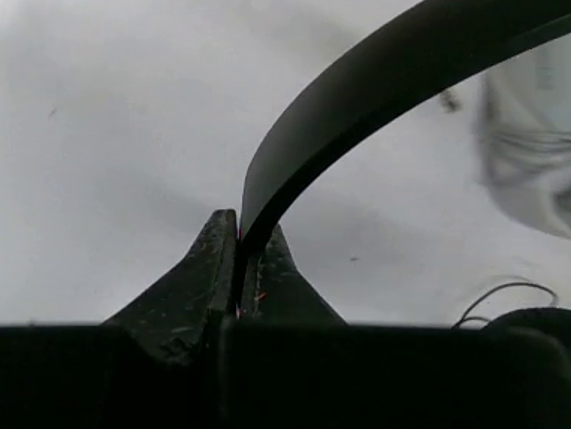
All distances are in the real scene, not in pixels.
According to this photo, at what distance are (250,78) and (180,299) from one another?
295 millimetres

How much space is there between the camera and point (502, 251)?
0.507 metres

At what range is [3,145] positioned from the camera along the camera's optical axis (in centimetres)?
32.0

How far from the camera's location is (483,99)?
454 mm

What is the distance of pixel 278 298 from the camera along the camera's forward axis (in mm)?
94

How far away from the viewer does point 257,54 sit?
0.367 metres

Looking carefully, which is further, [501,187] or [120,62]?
[501,187]

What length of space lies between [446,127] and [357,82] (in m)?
0.367

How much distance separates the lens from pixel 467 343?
0.036 m

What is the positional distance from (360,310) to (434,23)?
1.251 ft

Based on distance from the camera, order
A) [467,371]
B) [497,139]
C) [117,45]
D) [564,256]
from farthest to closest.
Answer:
[564,256] → [497,139] → [117,45] → [467,371]

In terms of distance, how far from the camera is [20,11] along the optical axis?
0.305 metres

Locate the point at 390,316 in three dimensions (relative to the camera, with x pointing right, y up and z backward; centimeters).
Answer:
(8.2, -7.9, -47.2)

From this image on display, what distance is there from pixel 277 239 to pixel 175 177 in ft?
0.826

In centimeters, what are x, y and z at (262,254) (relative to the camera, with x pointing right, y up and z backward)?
(-0.5, -0.8, -11.6)

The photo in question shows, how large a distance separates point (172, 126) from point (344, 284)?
0.178 metres

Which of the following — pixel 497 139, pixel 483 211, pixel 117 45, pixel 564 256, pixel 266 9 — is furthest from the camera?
pixel 564 256

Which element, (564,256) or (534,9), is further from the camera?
(564,256)

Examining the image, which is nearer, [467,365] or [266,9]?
[467,365]

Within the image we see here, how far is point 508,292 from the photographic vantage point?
1.713ft

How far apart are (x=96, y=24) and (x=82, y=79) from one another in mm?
32

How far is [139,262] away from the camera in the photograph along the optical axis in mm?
373

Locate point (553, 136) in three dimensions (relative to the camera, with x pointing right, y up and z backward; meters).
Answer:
(0.183, 0.053, -0.401)
